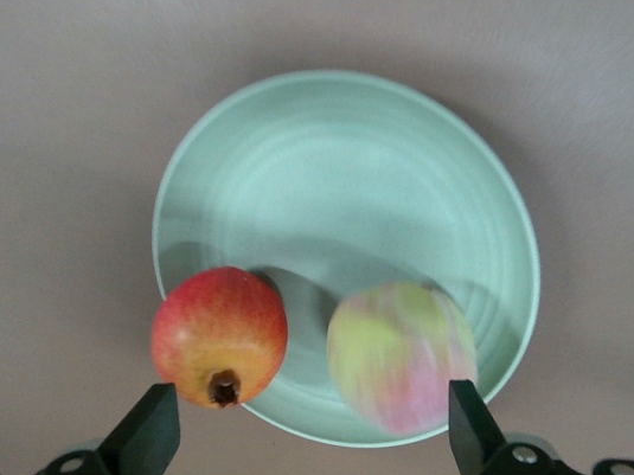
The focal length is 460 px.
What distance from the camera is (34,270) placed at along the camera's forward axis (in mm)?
372

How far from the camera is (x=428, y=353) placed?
0.751 feet

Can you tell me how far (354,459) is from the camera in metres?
0.325

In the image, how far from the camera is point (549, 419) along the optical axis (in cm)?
26.8

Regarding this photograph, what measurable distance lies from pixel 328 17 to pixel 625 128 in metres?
0.160

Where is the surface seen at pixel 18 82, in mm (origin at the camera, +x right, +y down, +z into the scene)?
(-206, -107, 323)

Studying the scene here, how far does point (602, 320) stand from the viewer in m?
0.241

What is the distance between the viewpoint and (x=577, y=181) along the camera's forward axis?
22.4 cm

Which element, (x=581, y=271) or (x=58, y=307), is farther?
(x=58, y=307)

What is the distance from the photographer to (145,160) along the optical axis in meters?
0.308

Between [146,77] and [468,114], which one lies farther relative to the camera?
[146,77]

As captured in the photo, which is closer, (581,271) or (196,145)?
(581,271)

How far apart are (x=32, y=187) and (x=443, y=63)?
30.3cm

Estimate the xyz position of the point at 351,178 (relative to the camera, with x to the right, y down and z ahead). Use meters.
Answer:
(0.020, -0.034, 0.259)

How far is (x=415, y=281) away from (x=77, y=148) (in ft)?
0.806

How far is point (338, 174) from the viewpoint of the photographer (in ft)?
0.855

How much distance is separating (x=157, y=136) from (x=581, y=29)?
24.8cm

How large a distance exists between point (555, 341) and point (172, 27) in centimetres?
28.8

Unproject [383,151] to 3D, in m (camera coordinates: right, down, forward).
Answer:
(0.036, -0.047, 0.248)

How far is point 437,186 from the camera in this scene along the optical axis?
24.4 centimetres

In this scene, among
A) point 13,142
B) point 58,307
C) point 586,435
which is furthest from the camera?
point 58,307

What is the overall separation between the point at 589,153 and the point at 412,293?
115 mm

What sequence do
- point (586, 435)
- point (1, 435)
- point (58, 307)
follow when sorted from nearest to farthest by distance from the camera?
point (586, 435)
point (58, 307)
point (1, 435)
